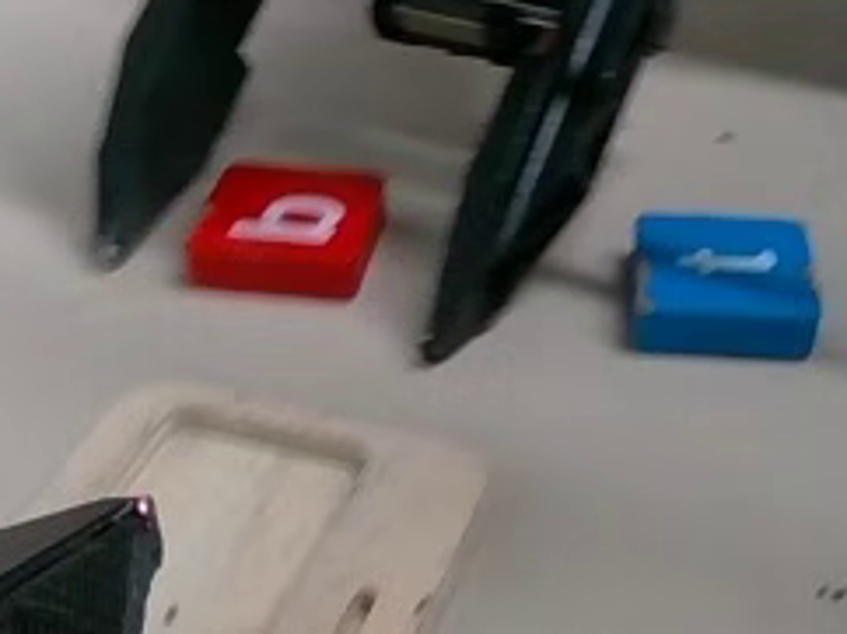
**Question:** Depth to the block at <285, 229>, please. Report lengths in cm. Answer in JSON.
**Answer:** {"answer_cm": 24.5}

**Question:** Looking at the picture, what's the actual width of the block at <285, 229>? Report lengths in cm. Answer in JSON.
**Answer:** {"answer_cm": 3.2}

